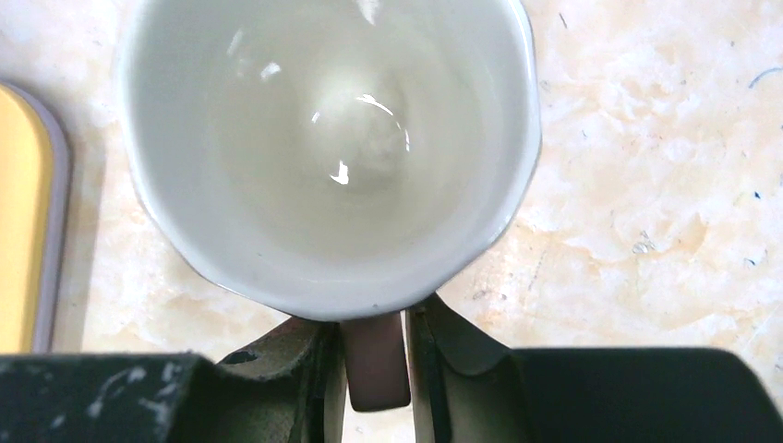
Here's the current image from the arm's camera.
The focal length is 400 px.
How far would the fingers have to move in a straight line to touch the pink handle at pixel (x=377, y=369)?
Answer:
5.1 cm
